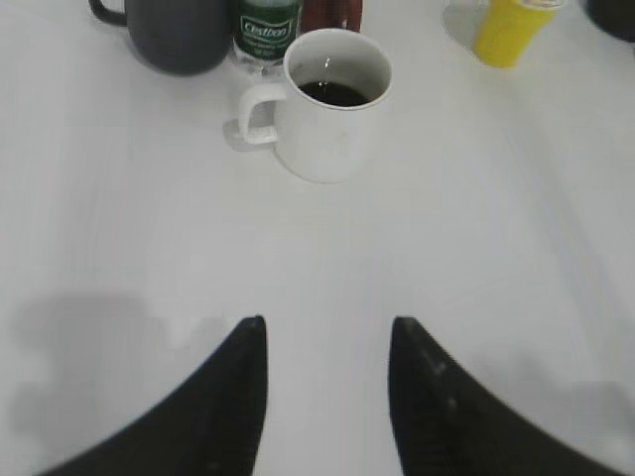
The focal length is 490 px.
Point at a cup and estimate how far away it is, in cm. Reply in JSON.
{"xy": [320, 134], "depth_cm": 35.3}
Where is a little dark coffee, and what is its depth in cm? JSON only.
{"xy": [329, 93], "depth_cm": 41.2}
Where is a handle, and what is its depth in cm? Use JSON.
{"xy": [263, 93], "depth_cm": 34.7}
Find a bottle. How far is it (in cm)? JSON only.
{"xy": [268, 24], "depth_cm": 39.9}
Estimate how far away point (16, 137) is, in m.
0.387
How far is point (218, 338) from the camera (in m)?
0.328
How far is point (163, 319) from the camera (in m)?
0.330
